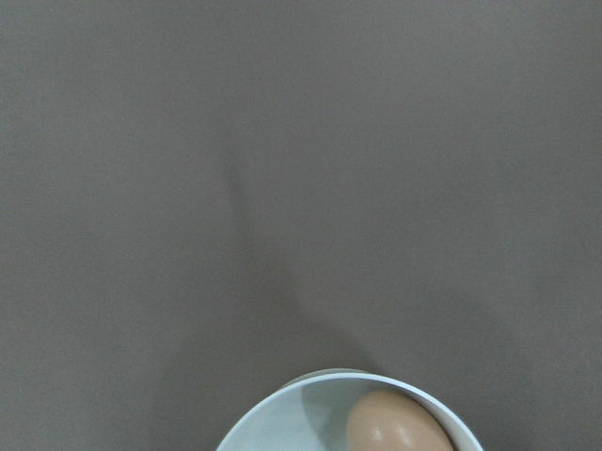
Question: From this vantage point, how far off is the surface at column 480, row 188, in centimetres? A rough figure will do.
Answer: ~22 cm.

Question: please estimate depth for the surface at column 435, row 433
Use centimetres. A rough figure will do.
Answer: ~19 cm.

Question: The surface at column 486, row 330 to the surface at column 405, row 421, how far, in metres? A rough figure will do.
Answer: ~0.07 m.

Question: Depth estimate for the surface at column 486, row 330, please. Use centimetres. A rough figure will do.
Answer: ~22 cm.

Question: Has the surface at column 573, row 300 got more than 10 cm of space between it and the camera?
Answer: Yes.

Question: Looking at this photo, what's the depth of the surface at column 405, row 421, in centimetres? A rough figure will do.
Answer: ~19 cm.

